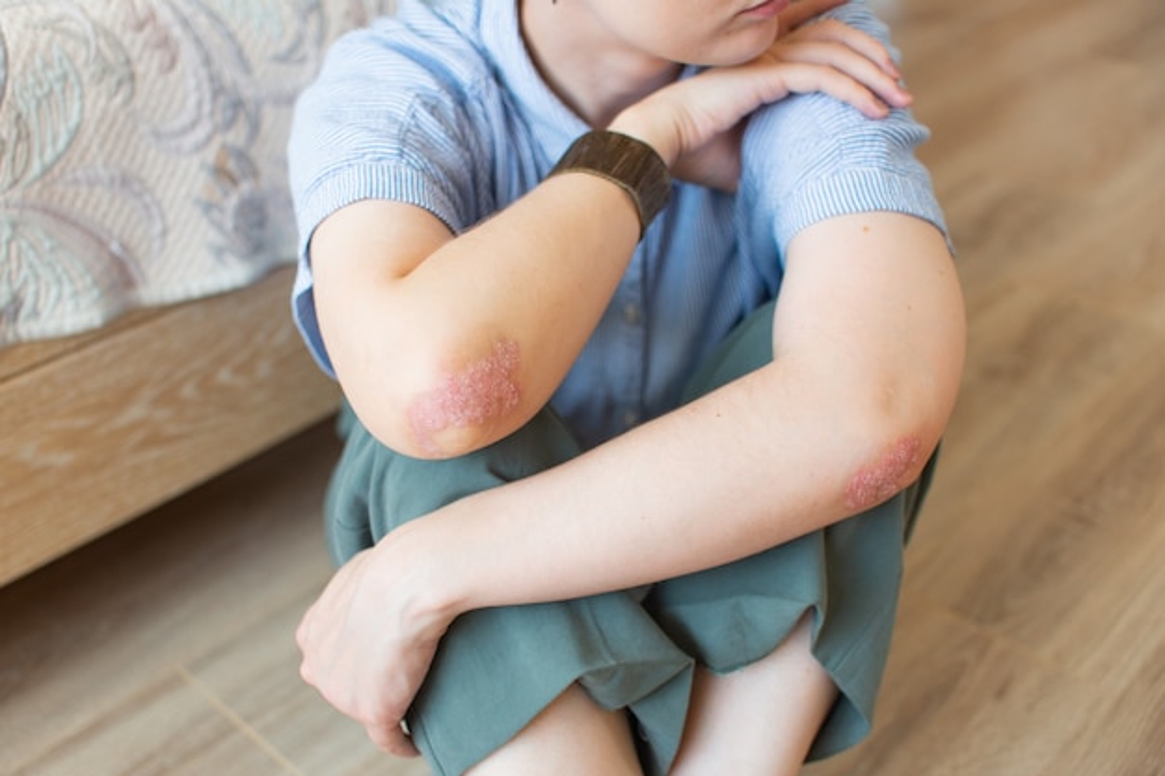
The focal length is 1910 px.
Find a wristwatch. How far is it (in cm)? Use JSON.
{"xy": [622, 170], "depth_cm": 109.3}
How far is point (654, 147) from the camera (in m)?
1.113
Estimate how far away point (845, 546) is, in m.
1.107
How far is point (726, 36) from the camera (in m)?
1.106
